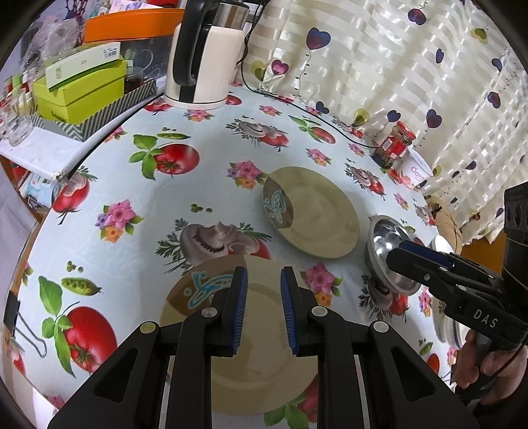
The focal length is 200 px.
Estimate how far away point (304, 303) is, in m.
0.086
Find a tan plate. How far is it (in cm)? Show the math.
Pixel: (310, 212)
Endpoints: (268, 177), (353, 247)
Size in the image = √((353 − 268)² + (247 − 177)²) = 110 px
True size ≈ 14.6 cm
Distance from the camera = focal length × true size ÷ size in the image = 200 × 14.6 ÷ 110 = 26.5 cm
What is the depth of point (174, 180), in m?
0.238
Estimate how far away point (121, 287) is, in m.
0.153
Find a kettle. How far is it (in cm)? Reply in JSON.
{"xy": [187, 91], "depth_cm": 30.5}
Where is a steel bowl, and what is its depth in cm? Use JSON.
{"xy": [385, 234], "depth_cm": 27.9}
